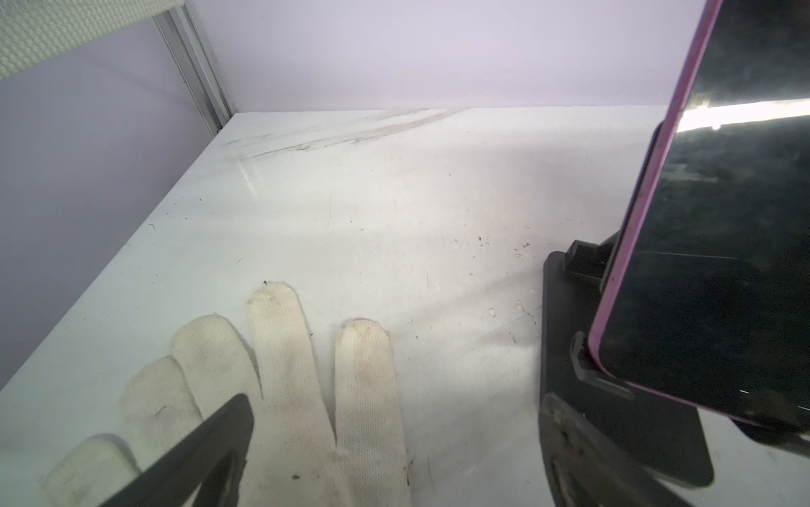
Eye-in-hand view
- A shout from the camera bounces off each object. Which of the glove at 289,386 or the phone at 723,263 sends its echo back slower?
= the glove
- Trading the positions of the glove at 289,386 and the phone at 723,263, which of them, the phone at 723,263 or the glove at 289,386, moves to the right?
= the glove
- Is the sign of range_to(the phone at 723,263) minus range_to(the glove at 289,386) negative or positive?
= negative
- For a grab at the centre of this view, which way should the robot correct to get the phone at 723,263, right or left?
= right
